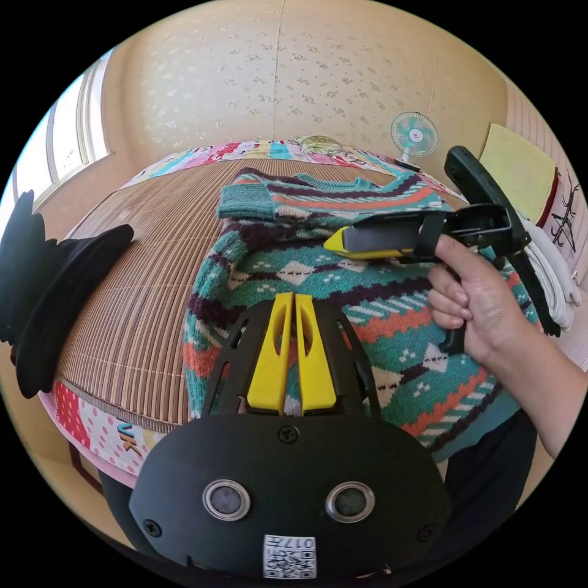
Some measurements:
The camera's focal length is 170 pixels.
Tell me the distance from the viewpoint to point (190, 162). Round it.
About 75 centimeters

Distance of point (346, 149) from the lens? Round it.
About 113 centimeters

How far away does the patterned sweater at (343, 294) sit from the point where this was shot? Round it.
About 20 centimeters

